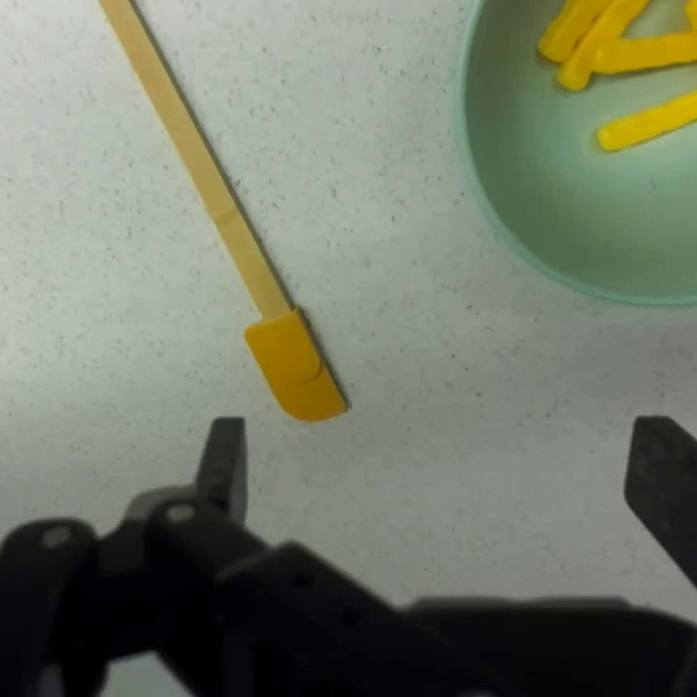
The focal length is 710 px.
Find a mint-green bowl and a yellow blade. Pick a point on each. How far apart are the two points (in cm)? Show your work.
Mint-green bowl: at (679, 221), depth: about 31.4 cm
Yellow blade: at (283, 349), depth: about 40.0 cm
Gap in the image plane: about 18.6 cm
Depth gap = 40.0 - 31.4 = 8.6 cm
Total distance = sqrt(gap in the image plane^2 + depth gap^2) = sqrt(18.6^2 + 8.6^2) = 20.5 cm
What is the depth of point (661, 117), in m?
0.316
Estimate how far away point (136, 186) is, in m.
0.373
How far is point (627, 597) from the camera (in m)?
0.453
